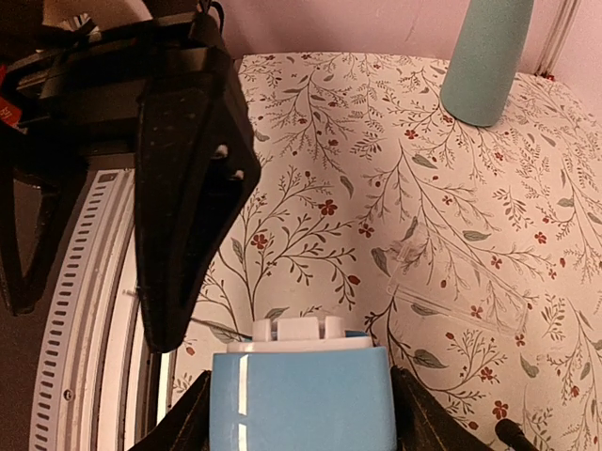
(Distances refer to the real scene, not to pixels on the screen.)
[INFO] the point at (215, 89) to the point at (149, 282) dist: 5cm
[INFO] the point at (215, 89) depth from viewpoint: 7cm
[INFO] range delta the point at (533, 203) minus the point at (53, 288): 5cm
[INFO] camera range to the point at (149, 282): 8cm
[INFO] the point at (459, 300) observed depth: 26cm
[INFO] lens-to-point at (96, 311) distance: 26cm
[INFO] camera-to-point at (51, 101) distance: 8cm
